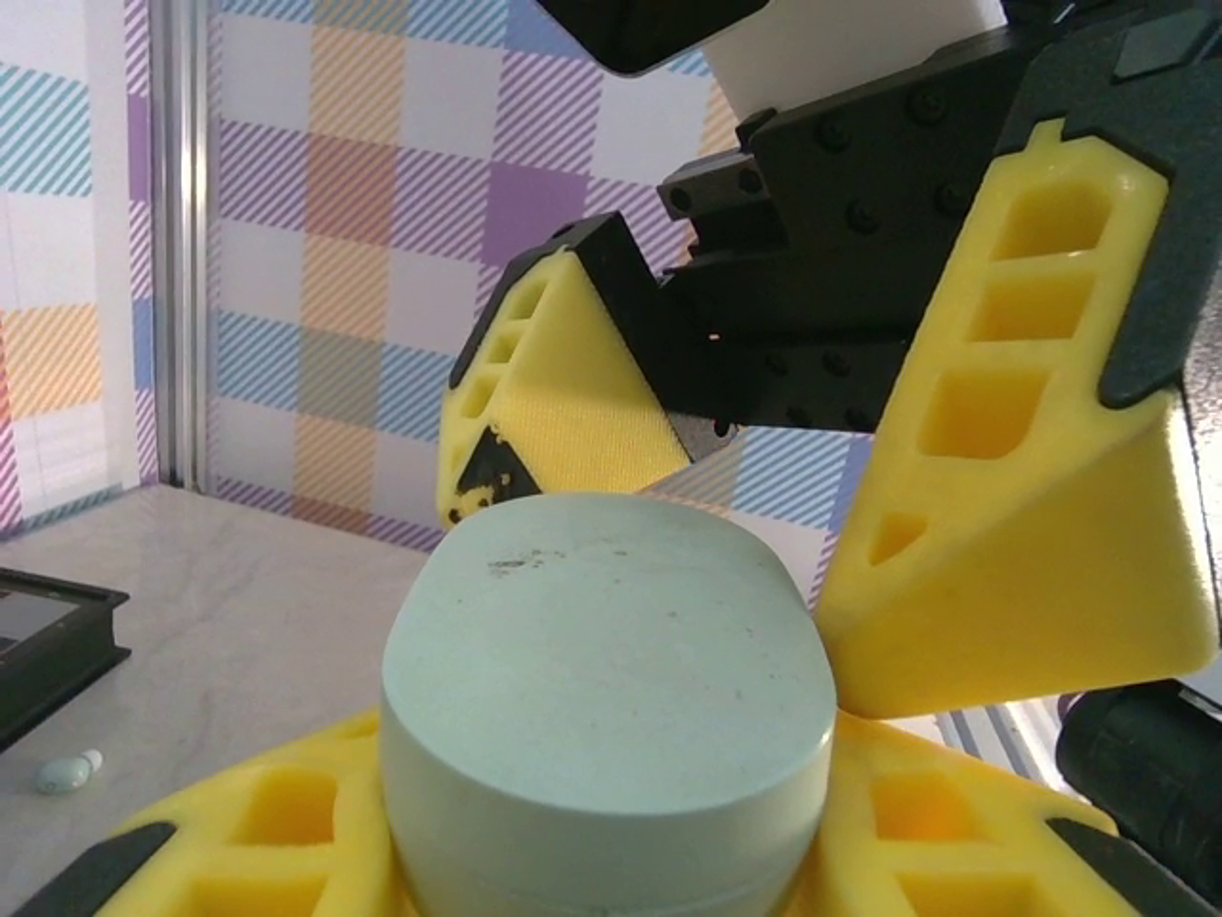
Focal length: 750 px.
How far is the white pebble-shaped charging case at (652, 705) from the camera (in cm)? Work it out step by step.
Physical size ≈ 3.4 cm
Endpoints: (384, 705), (835, 705)
Apparent size = 835 − 384 = 451 px
Distance = focal length × physical size / apparent size = 750 × 3.4 / 451 = 5.7 cm
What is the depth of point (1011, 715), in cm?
55.9
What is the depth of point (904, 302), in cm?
13.9
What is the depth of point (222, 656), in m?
0.480
